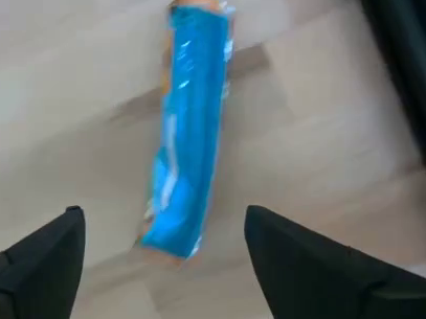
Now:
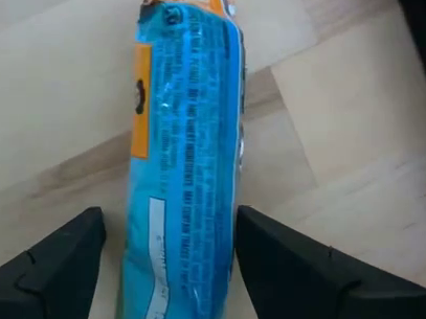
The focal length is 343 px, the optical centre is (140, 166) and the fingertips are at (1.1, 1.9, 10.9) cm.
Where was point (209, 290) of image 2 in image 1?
[201, 170]
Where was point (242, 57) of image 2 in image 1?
[230, 37]
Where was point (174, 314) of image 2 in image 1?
[180, 184]
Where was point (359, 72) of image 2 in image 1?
[327, 45]
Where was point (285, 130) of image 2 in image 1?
[273, 84]
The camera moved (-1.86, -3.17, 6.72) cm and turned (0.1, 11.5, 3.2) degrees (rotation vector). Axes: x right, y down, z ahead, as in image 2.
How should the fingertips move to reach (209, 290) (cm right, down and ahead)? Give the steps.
In image 1: (201, 170)
Lens distortion: small
Corrected for the turn = (201, 170) rotated by (-0.1, -11.5, -3.2) degrees = (132, 169)
Disparity in y = 169 - 290 = -121 px
Pixels from centre = 169 - 166 = 3 px
Depth = (focal length · move down - pixels from centre · move ahead) / disparity = (343 · (-3.17) - 3 · 6.72) / (-121) = (-1087.31 - 20.16) / (-121) = -1107.47 / (-121) = 9.2 cm
Right of the camera = (x - centre x) · depth / focal length = (209 - 140) · 9.2 / 343 = 1.9 cm
Down from the camera = (y - centre y) · depth / focal length = (290 - 166) · 9.2 / 343 = 3.3 cm
From the fingertips = (right, down, depth) - fingertips = (1.9, 3.3, 9.2) - (1.1, 1.9, 10.9) = (0.8, 1.4, -1.7) cm
Between the fingers? yes
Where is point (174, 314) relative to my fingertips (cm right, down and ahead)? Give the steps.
In image 1: (180, 184)
Lens distortion: small
Corrected for the turn = (180, 184) rotated by (-0.1, -11.5, -3.2) degrees = (112, 184)
Disparity in y = 184 - 314 = -130 px
Pixels from centre = 184 - 166 = 18 px
Depth = (focal length · move down - pixels from centre · move ahead) / disparity = (343 · (-3.17) - 18 · 6.72) / (-130) = (-1087.31 - 120.96) / (-130) = -1208.27 / (-130) = 9.3 cm
Right of the camera = (x - centre x) · depth / focal length = (174 - 140) · 9.3 / 343 = 0.9 cm
Down from the camera = (y - centre y) · depth / focal length = (314 - 166) · 9.3 / 343 = 4.0 cm
From the fingertips = (right, down, depth) - fingertips = (0.9, 4.0, 9.3) - (1.1, 1.9, 10.9) = (-0.2, 2.1, -1.6) cm
Between the fingers? maybe
